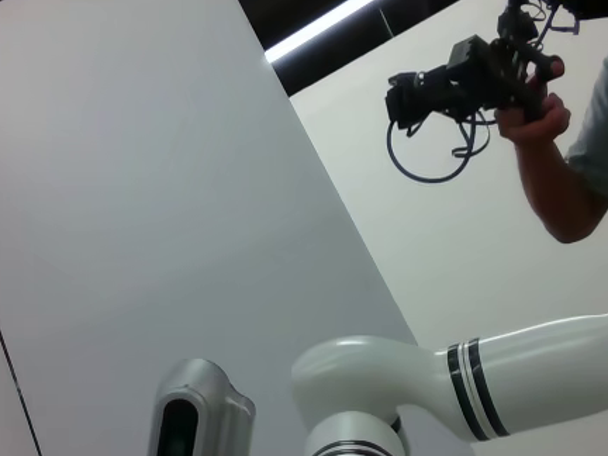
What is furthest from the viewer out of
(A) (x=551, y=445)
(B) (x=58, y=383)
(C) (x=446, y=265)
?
(C) (x=446, y=265)

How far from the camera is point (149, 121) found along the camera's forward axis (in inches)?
38.33

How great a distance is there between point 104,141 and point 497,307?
2.00m

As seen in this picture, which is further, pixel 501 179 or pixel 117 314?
pixel 501 179

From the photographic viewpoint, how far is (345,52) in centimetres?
452.9

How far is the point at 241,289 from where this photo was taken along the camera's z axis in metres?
0.91

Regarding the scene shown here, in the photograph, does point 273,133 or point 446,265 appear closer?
point 273,133

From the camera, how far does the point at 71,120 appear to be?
3.257 feet

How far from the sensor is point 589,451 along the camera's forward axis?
2417 mm

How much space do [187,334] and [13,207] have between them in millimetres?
265

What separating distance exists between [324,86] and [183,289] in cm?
247.8

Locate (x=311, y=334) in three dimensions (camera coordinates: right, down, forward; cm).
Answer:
(0.8, 11.0, 88.4)

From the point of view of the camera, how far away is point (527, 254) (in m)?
2.79

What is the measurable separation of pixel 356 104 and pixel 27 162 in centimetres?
233.4

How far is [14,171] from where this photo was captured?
3.257 feet

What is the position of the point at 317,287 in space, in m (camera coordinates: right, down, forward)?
(0.014, 0.063, 0.895)

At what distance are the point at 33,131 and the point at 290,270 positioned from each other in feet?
1.17

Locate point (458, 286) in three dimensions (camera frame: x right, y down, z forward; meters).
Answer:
(0.498, 0.191, 2.828)

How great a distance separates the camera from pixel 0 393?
0.90 metres

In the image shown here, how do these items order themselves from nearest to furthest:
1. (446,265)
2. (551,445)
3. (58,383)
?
(58,383)
(551,445)
(446,265)

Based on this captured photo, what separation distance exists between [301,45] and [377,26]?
482mm

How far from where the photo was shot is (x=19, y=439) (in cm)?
89.3

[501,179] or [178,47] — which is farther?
[501,179]
